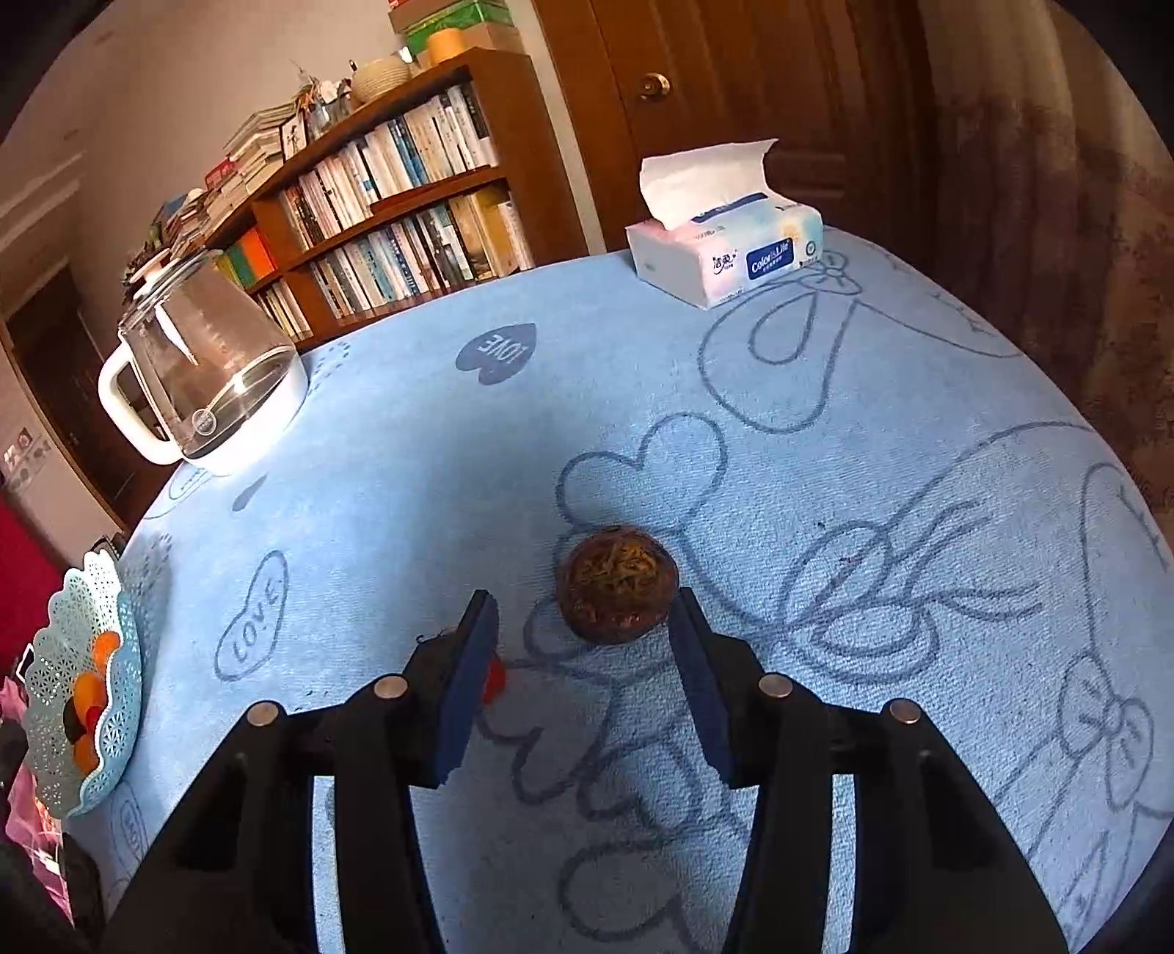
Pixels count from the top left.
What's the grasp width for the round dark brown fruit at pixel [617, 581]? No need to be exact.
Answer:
My estimate is 0.04 metres.
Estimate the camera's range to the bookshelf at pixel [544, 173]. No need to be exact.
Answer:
Around 0.83 metres.
